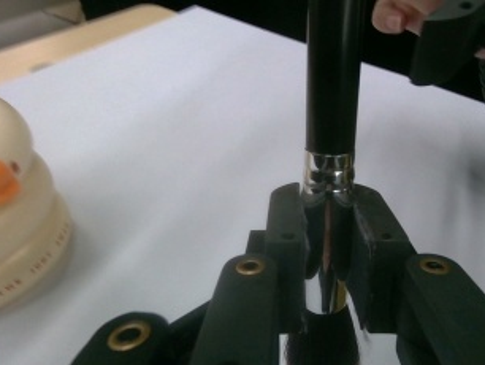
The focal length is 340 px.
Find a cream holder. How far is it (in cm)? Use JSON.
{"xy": [3, 238], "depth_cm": 17.2}
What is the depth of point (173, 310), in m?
0.210
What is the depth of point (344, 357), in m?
0.087
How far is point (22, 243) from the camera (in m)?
0.184
